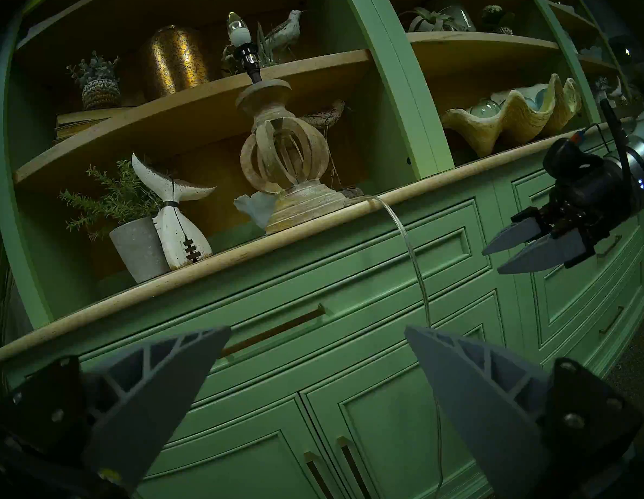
Where along the depth axis is the surface at (324, 132), counting from the camera? Give it in centimetres. No need to be exact. Number only.
Answer: 66
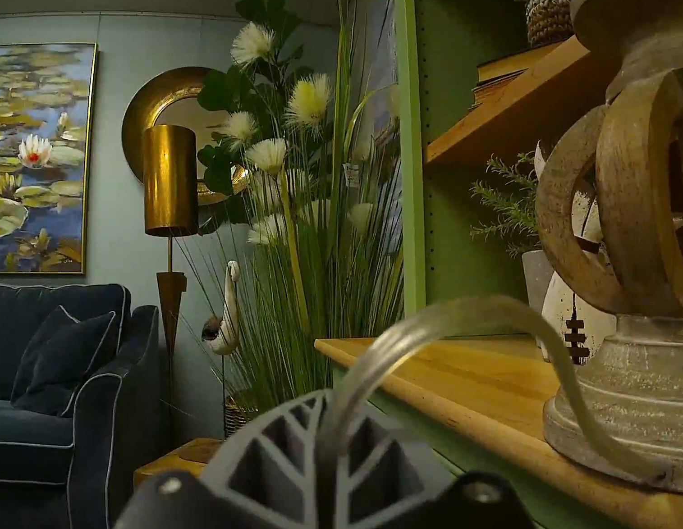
Where along the depth axis is the surface at (174, 428), counting from the camera? Give it in centimetres. No need to be exact. Number only.
Answer: 206
